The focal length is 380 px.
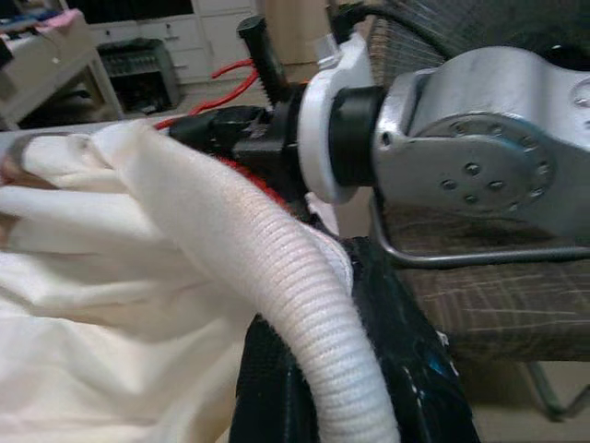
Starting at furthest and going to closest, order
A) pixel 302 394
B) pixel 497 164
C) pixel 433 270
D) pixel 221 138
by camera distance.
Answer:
pixel 433 270 > pixel 221 138 > pixel 497 164 > pixel 302 394

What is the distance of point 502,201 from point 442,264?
1.878 feet

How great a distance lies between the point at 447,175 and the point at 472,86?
3.5 cm

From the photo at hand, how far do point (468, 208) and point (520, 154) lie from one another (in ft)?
0.109

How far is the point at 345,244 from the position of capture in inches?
3.04

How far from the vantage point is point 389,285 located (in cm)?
7.0

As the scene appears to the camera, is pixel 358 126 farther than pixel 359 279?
Yes

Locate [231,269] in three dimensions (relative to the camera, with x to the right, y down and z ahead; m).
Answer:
(-0.012, 0.008, 0.069)

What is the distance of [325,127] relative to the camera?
15.8 cm

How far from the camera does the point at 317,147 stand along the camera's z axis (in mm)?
157

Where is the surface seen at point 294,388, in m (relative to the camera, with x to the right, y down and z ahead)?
(-0.001, 0.026, 0.060)

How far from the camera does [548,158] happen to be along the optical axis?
132 mm

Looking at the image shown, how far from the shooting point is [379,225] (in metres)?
0.743

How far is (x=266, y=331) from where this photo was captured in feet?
0.215

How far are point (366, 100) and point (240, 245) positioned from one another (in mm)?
113

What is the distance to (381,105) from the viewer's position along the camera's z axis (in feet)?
0.512

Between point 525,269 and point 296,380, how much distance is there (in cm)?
74.3

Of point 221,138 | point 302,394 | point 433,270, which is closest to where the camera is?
point 302,394

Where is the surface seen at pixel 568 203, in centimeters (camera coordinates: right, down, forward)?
(10.5, -0.9, 14.6)

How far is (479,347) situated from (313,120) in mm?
614

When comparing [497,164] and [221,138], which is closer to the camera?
[497,164]

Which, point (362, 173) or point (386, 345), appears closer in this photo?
point (386, 345)

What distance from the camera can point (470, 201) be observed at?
157mm
